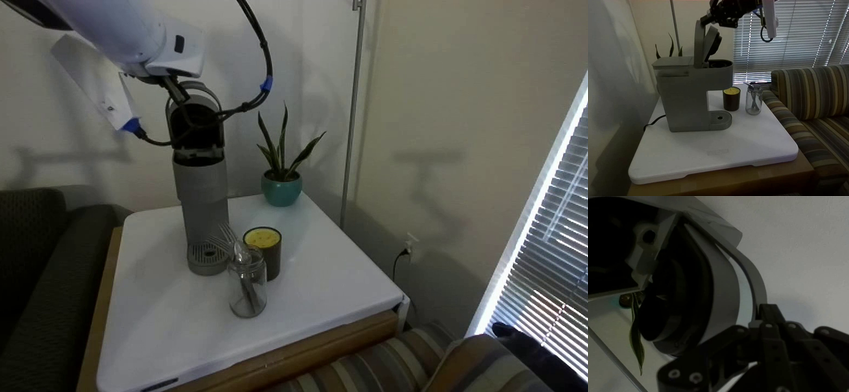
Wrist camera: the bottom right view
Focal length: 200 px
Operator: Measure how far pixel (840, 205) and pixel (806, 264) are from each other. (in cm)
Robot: about 19.1 cm
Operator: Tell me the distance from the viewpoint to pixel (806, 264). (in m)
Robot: about 0.630 m
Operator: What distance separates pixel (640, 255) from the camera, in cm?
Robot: about 22.6 cm
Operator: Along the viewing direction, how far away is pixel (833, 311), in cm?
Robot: about 62.0 cm
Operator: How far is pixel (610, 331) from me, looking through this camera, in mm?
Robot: about 1160 mm
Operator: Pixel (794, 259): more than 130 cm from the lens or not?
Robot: no
